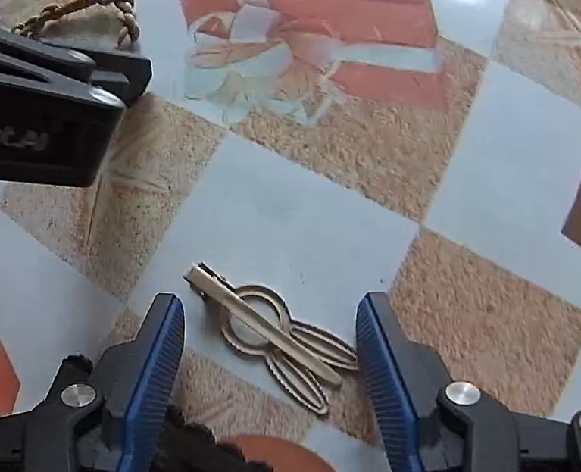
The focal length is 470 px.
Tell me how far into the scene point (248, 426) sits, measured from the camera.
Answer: ~12.9 centimetres
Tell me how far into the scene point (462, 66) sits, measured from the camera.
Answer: ~14.3 centimetres
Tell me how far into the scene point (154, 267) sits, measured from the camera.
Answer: ~14.0 centimetres
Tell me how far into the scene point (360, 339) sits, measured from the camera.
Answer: ~12.3 centimetres
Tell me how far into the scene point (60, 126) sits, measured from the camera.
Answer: ~8.5 centimetres
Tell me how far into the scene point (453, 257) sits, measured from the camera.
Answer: ~13.3 centimetres
